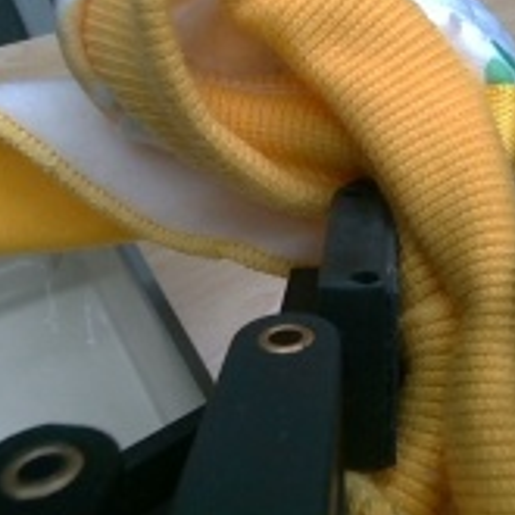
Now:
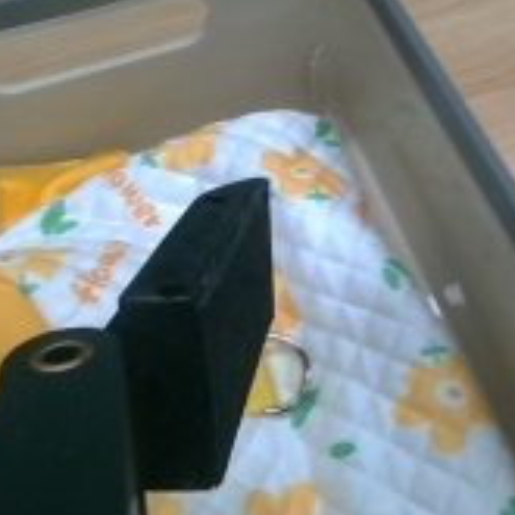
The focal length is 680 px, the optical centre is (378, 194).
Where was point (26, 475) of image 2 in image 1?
on the gripper
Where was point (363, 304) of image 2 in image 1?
hidden
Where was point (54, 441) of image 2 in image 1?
on the gripper
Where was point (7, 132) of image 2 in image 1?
out of view
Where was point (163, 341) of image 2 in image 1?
on the gripper
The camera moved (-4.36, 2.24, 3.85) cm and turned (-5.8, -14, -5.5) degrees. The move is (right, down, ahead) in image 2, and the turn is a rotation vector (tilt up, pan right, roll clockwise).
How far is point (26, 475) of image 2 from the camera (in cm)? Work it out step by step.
Match in image 1: it moves with the camera, so can't triangulate
Depth ≈ 5.3 cm
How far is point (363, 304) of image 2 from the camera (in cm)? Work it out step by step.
Match in image 1: hidden, so can't triangulate
Depth ≈ 21.2 cm
